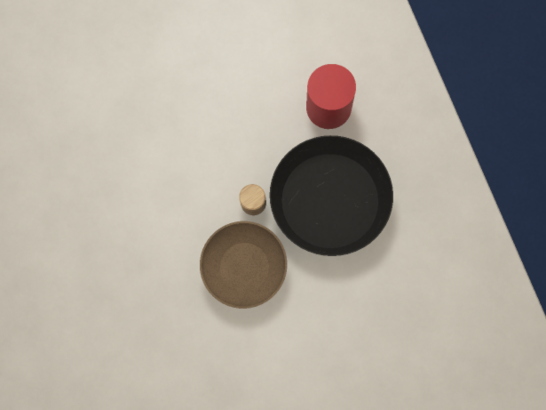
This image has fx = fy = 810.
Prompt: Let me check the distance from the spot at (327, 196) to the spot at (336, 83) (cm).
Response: about 14 cm

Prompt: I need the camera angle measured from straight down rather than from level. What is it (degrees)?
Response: about 12 degrees

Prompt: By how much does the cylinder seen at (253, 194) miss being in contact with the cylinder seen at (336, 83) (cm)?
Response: about 11 cm

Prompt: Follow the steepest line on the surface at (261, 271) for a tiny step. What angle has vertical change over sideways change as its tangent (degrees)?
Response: about 0 degrees

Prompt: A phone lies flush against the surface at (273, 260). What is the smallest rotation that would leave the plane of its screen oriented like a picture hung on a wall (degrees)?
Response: about 47 degrees

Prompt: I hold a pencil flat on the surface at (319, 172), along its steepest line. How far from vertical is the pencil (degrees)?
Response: about 90 degrees

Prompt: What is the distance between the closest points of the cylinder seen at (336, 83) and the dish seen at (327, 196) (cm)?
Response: about 2 cm

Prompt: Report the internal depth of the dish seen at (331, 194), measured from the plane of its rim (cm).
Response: about 3 cm

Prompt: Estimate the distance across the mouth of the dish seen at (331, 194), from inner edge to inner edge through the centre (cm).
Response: about 14 cm

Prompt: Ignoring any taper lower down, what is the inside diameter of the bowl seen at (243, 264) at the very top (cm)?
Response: about 10 cm

